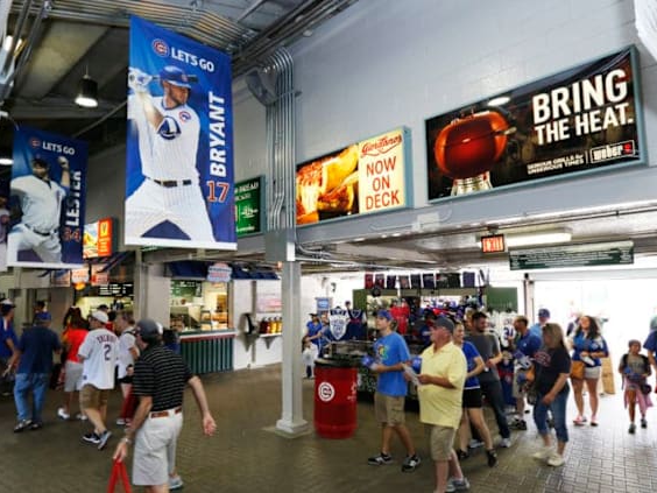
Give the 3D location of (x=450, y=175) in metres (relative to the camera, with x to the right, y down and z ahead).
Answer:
(1.34, -0.79, 5.36)

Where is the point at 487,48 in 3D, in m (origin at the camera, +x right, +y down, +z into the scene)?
(1.69, -2.11, 5.18)

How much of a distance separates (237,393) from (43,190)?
5.42m

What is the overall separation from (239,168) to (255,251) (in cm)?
151

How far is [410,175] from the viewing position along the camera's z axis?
5.80 metres

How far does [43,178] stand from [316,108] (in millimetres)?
5094

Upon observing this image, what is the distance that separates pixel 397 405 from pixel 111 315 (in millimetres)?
7575

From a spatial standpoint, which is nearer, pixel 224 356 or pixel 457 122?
pixel 457 122

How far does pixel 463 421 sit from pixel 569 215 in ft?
9.30

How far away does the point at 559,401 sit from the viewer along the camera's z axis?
5.61 meters

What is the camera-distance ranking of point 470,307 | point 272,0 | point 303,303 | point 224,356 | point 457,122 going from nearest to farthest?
point 457,122 → point 272,0 → point 470,307 → point 224,356 → point 303,303

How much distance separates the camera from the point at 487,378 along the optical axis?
6.34m

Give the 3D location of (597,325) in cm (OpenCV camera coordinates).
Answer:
(411, 122, 755)

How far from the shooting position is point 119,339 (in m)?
6.92

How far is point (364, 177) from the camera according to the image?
6.26 metres

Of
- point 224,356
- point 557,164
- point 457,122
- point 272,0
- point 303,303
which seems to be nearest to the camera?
point 557,164

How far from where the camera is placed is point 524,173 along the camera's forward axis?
186 inches

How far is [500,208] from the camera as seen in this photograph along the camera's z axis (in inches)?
196

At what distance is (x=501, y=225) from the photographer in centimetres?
609

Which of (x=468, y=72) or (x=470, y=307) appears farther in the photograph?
(x=470, y=307)

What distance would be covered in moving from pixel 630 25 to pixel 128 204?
4.93 m

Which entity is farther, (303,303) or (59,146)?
(303,303)

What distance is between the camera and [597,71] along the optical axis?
4.28m
